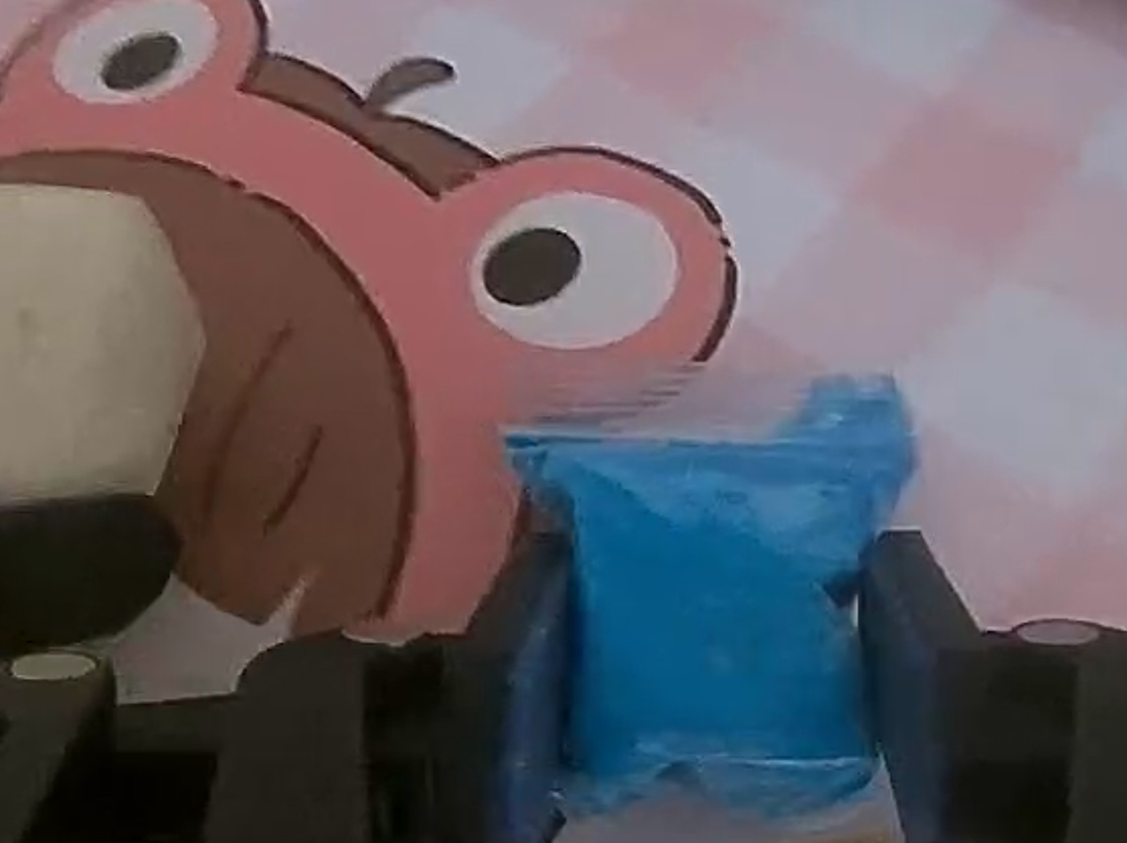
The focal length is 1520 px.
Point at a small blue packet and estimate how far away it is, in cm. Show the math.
Position in the image: (713, 603)
Opposite edges: (711, 434), (753, 808)
Apparent span = √((753 − 711)² + (808 − 434)²) = 376 px
Actual span ≈ 3.6 cm
Depth = focal length × actual span ÷ apparent span = 1520 × 3.6 ÷ 376 = 14.6 cm
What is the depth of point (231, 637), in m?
0.178
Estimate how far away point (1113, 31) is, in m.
0.241
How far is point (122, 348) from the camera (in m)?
0.165
